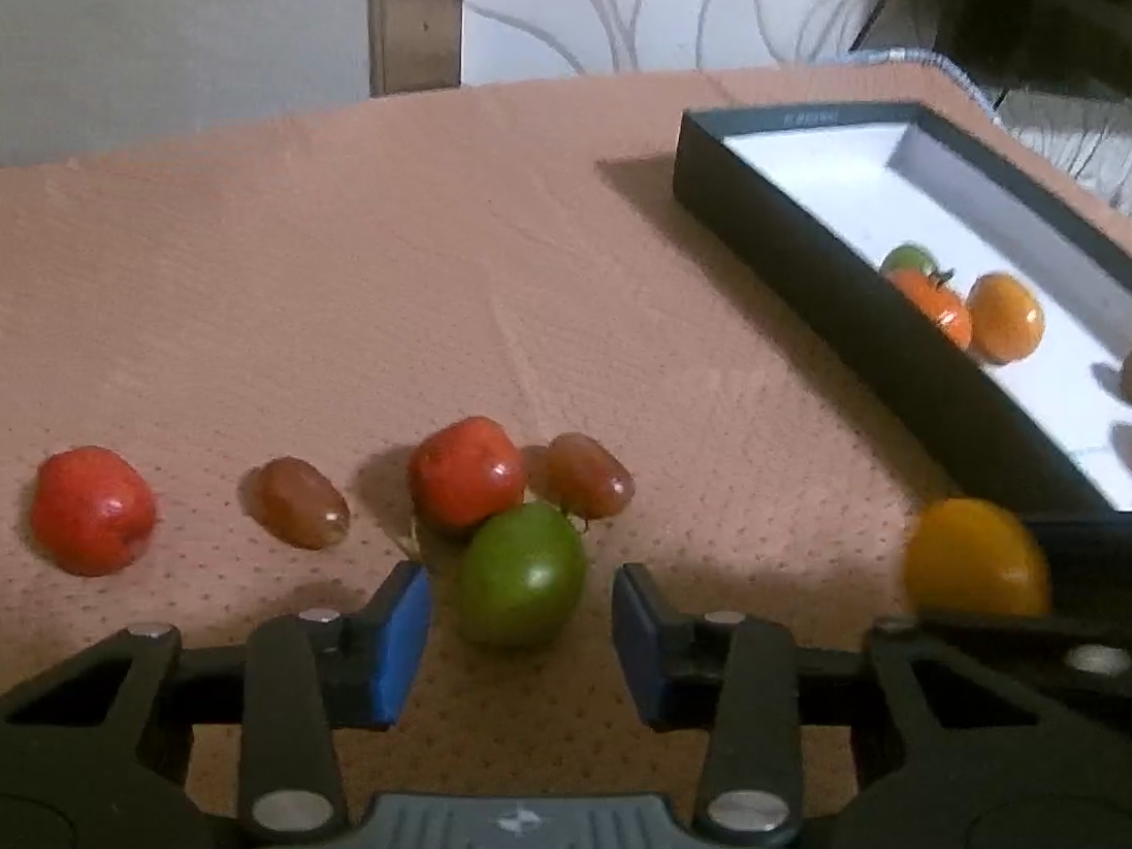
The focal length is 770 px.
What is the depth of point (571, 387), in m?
0.248
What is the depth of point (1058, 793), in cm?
5.1
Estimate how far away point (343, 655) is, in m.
0.102
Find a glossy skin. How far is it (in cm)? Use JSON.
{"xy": [91, 501], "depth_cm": 17.2}
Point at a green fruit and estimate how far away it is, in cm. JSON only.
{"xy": [526, 562], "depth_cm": 17.3}
